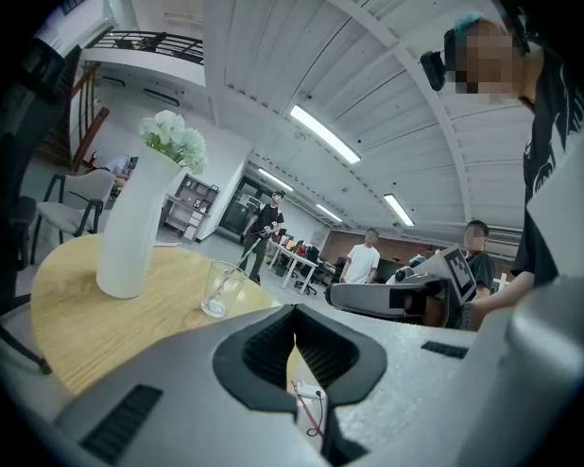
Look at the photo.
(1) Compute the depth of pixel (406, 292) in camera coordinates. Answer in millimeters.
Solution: I'd say 119 millimeters.
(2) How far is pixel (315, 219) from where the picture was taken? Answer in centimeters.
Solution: The camera is 547.2 centimeters from pixel (315, 219).
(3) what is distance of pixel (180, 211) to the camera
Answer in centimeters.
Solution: 285.0 centimeters, roughly.
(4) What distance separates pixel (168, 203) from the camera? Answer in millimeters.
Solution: 2557 millimeters, roughly.
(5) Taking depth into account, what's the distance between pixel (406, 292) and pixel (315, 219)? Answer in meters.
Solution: They're about 5.441 meters apart.
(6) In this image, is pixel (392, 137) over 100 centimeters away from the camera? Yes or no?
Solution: yes
